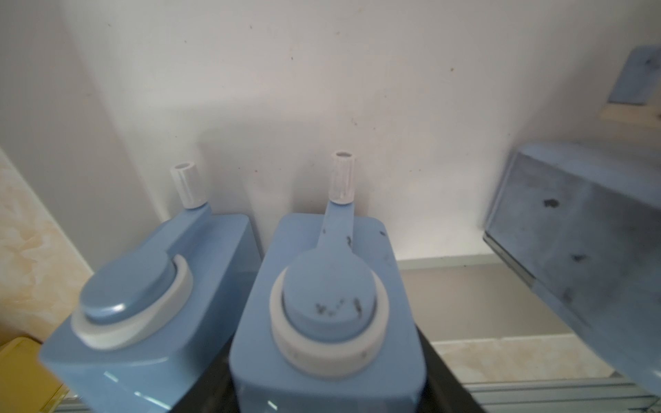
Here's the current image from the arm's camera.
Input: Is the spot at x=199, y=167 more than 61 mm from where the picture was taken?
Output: yes
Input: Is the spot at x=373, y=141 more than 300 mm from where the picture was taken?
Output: no
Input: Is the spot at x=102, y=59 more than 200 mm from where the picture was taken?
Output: no
